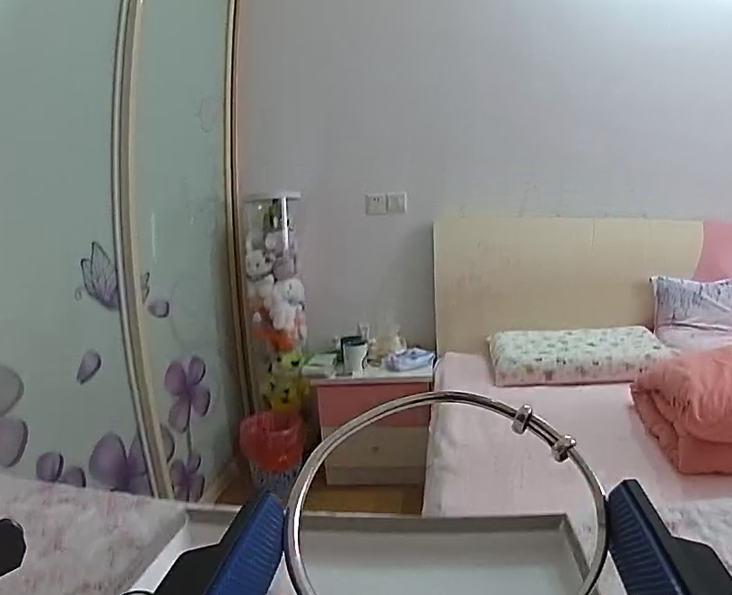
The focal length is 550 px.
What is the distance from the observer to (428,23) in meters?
2.262

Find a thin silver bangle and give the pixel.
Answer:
[448, 530]

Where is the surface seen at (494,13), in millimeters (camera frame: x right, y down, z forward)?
(529, -1291, 2209)

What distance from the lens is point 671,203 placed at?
2162 millimetres

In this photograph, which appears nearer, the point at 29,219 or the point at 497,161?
the point at 29,219

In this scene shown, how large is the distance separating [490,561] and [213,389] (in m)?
1.950

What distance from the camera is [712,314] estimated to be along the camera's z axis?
6.431 feet

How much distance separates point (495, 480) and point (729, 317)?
1.486 m

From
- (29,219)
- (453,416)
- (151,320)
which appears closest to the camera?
(29,219)

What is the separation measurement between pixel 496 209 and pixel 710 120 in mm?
1117

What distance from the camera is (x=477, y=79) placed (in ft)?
7.402

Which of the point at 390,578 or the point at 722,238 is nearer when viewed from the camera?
the point at 390,578

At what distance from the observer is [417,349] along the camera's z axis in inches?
89.76

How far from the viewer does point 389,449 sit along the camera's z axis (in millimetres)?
2082

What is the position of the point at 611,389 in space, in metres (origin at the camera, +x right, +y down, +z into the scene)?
(0.813, 0.302, 1.698)

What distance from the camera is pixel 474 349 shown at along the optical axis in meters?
2.278

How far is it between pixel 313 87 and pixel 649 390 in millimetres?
1865

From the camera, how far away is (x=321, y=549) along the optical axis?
1.371 feet
